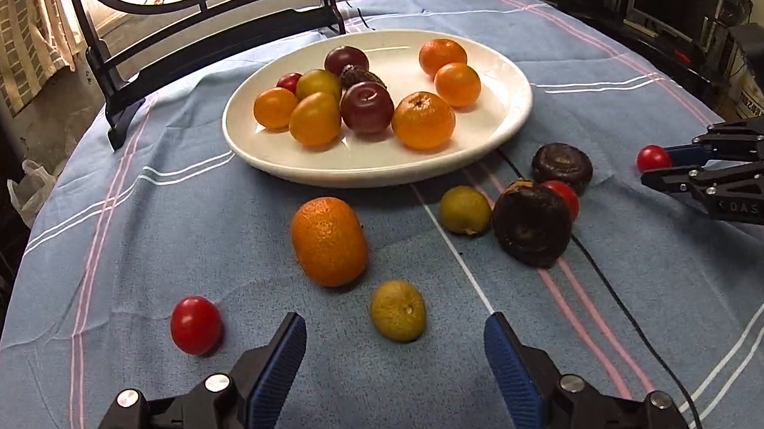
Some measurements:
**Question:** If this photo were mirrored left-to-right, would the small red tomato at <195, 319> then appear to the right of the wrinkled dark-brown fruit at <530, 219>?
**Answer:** yes

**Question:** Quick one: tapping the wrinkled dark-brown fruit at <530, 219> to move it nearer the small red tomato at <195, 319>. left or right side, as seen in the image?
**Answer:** right

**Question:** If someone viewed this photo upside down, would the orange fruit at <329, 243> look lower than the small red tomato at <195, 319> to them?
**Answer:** yes

